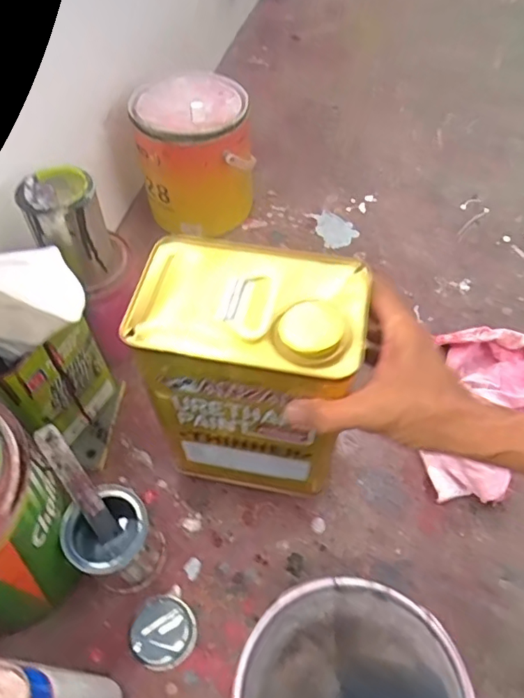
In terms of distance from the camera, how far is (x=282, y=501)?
1.928 feet

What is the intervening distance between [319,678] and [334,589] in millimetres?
91

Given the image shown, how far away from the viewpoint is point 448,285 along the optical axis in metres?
0.758

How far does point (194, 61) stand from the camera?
910 millimetres

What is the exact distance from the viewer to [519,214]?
832 mm

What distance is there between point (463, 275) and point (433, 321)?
0.096 m

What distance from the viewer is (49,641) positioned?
514 mm

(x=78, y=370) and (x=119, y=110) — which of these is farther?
(x=119, y=110)

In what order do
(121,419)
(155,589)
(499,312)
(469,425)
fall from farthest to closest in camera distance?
(499,312) → (121,419) → (155,589) → (469,425)

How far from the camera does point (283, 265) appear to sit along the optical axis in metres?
0.412

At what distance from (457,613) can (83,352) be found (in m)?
0.460

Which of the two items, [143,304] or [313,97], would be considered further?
[313,97]

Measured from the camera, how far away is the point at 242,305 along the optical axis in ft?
1.272

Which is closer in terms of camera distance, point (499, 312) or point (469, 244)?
point (499, 312)

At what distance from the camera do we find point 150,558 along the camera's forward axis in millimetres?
546

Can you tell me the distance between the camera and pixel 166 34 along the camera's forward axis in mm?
842

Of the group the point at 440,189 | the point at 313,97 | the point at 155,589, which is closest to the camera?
the point at 155,589

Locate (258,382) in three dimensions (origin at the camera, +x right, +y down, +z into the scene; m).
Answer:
(-0.002, 0.024, 0.382)

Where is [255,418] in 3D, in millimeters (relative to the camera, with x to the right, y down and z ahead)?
(-5, 56, 433)

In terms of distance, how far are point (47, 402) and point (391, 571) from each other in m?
0.388

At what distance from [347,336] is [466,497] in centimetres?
31.2

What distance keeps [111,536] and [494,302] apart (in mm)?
568

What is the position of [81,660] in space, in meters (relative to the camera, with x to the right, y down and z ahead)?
(-0.172, 0.296, 0.510)
